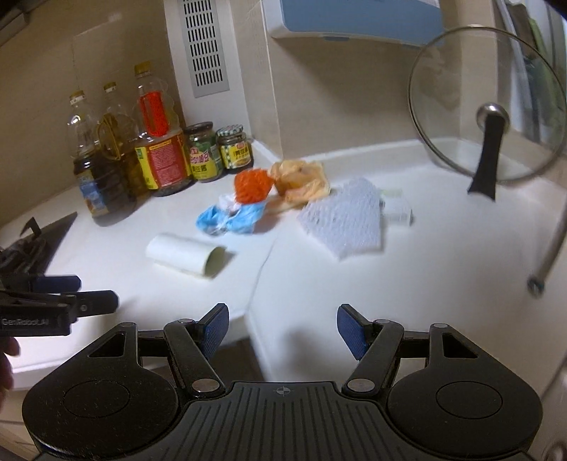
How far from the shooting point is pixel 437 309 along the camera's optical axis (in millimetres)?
225

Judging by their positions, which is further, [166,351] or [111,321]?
[111,321]

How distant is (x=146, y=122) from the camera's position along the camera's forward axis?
0.44m

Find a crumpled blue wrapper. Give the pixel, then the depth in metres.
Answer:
(230, 220), 0.361 metres

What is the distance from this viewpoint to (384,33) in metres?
0.27

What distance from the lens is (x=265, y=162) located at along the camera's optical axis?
483 millimetres

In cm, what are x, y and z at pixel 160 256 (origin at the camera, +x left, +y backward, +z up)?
(15.9, -32.4, -1.4)

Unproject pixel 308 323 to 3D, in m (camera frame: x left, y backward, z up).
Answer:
(-0.025, -0.238, -0.072)

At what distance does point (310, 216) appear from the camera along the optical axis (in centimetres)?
35.0

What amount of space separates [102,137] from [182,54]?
24.5 cm

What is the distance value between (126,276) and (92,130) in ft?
1.00

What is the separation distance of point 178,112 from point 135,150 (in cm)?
13.0

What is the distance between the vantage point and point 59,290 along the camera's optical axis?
18.9cm

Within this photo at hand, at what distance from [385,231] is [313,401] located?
0.32 metres

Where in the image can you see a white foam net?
(345,220)

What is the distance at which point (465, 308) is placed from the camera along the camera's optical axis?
217 mm

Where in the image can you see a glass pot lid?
(487, 106)

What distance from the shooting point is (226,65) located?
0.48 m

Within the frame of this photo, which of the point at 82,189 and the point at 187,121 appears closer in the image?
the point at 82,189

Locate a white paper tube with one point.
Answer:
(186, 256)

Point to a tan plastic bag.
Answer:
(301, 179)

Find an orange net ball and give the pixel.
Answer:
(252, 186)

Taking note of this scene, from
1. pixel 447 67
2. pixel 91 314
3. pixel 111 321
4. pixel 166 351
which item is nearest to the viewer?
pixel 166 351
